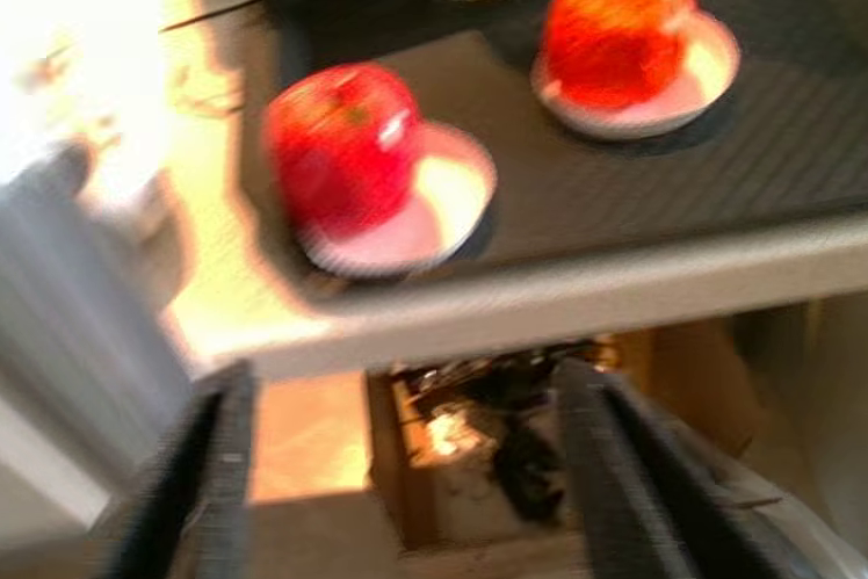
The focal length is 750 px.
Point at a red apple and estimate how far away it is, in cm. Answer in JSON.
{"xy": [346, 115], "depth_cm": 37.2}
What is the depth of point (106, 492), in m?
0.362
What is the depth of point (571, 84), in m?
0.418
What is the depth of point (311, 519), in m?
1.220
